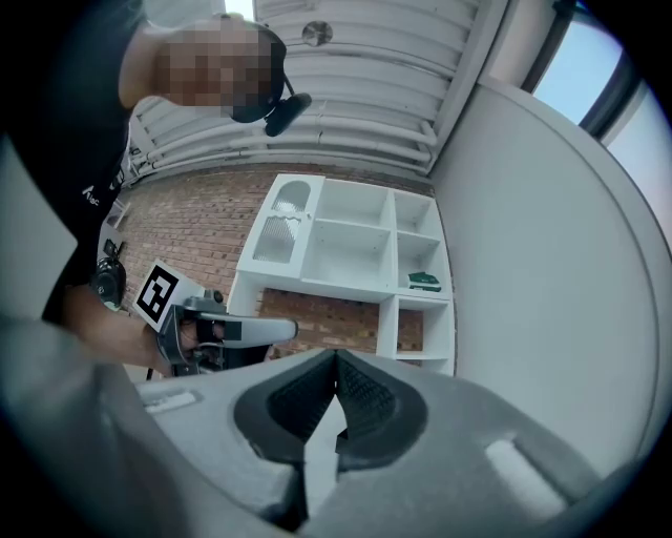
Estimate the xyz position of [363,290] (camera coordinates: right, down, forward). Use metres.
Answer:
(0.116, 0.103, 0.672)

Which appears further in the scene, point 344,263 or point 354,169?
point 354,169

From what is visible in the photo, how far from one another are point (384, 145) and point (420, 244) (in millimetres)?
1023

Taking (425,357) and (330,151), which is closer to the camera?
(425,357)

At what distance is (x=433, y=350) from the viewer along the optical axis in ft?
2.227

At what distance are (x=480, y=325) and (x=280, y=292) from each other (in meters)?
1.247

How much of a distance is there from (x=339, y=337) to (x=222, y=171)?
2140 millimetres

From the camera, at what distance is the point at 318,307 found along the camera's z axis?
0.936m

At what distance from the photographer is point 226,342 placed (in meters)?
0.136

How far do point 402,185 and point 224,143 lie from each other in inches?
78.91

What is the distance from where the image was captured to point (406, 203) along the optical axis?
0.983 metres

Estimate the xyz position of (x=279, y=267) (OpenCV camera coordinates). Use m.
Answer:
(-0.247, 0.003, 0.665)

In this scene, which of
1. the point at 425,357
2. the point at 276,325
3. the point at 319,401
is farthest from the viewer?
the point at 425,357

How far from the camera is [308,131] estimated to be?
1261 millimetres

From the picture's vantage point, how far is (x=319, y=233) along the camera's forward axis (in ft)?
2.951

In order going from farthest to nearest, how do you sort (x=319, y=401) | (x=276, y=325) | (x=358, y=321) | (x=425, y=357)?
(x=358, y=321)
(x=425, y=357)
(x=276, y=325)
(x=319, y=401)

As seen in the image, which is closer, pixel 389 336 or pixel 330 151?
pixel 389 336

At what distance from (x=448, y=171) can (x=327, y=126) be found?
1219 mm

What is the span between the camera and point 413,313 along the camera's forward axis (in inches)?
37.20

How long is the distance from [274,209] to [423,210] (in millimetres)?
976

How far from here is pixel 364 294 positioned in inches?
29.08

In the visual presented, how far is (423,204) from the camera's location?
96.3 centimetres

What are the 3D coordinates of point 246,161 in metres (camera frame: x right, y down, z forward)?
(-1.075, -1.251, 1.529)
